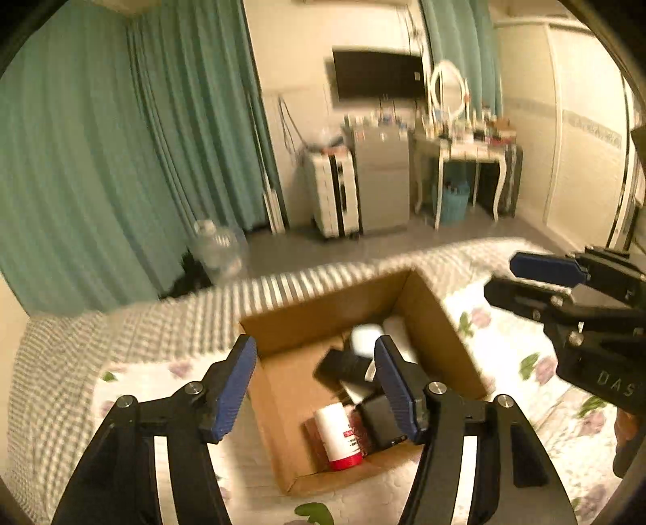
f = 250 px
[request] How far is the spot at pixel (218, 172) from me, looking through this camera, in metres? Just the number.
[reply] 1.674
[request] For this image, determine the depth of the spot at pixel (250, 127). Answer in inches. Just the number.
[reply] 60.3
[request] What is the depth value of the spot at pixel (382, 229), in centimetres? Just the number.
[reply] 172.5
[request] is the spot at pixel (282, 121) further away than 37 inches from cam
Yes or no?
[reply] Yes.
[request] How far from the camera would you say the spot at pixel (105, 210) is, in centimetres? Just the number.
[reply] 89.0
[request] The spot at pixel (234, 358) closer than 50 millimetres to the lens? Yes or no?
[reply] No.
